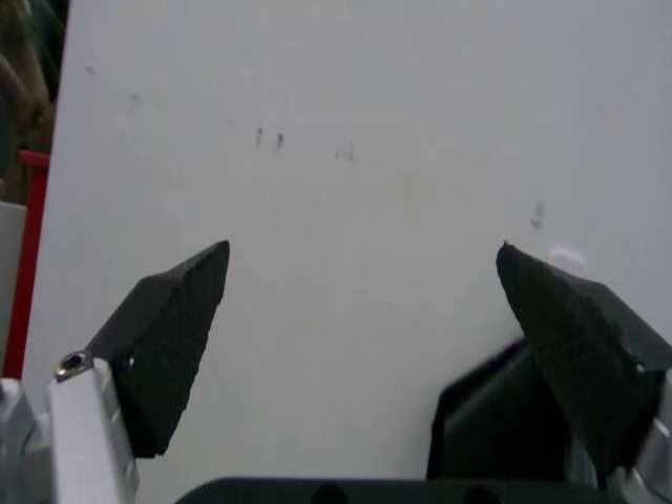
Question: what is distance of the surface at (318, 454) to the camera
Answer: Around 504 millimeters.

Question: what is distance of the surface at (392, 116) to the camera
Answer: Around 487 millimeters.

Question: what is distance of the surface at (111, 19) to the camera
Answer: Around 490 millimeters.

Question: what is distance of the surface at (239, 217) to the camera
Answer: Around 497 millimeters.

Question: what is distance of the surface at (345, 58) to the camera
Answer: Around 486 millimeters.

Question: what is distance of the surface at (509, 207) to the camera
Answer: Around 486 millimeters.

